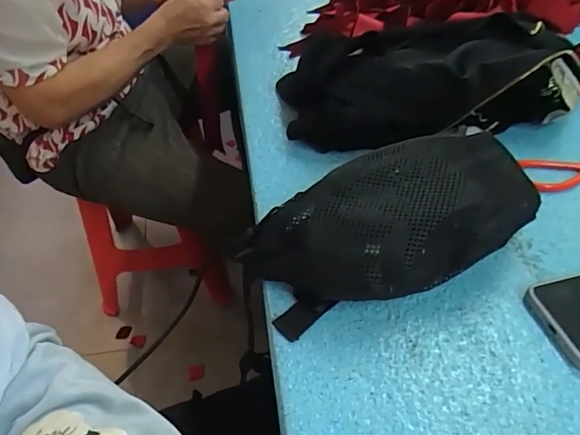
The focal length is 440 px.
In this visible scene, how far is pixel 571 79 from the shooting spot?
0.517m

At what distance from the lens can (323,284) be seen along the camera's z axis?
35.4cm

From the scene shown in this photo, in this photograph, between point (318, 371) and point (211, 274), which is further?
point (211, 274)

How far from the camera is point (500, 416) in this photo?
319 mm

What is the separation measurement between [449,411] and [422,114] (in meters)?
0.316

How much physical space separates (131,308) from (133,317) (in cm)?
2.7

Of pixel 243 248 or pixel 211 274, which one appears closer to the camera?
pixel 243 248

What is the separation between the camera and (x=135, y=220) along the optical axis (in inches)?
53.33

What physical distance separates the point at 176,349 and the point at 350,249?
0.948 metres

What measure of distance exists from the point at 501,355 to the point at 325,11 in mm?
640

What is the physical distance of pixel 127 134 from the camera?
74.1cm

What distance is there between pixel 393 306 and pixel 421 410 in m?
0.087

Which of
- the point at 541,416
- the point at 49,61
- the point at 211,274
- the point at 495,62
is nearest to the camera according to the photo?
the point at 541,416

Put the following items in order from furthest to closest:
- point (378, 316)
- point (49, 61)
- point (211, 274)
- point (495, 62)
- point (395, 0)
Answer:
point (211, 274)
point (395, 0)
point (49, 61)
point (495, 62)
point (378, 316)

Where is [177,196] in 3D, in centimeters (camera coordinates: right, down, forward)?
(-19.7, -3.6, 76.0)

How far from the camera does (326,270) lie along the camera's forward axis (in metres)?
0.350

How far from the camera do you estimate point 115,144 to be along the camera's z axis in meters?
0.735

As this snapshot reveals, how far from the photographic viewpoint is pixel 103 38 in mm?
706

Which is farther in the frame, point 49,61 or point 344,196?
point 49,61

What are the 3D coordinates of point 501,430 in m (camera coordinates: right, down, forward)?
(0.147, 0.149, 0.313)

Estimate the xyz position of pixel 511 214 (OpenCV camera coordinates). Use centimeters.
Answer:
(17.6, -0.2, 36.4)

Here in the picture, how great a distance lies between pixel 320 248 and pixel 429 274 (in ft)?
0.276

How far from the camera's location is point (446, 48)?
510mm
